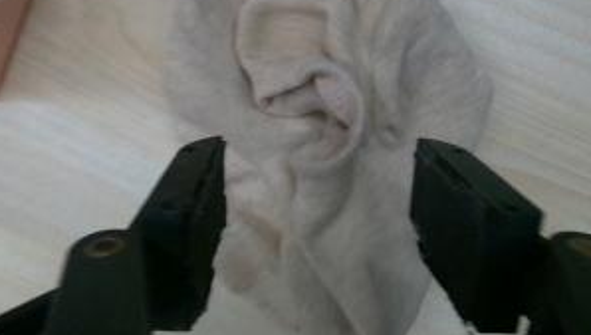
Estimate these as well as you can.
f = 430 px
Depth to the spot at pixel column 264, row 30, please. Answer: 6.1in
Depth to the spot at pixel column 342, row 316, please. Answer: 6.5in
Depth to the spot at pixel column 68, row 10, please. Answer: 6.3in
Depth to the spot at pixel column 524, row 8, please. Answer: 6.2in
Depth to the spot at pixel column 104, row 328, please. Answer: 2.1in
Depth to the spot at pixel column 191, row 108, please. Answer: 6.3in
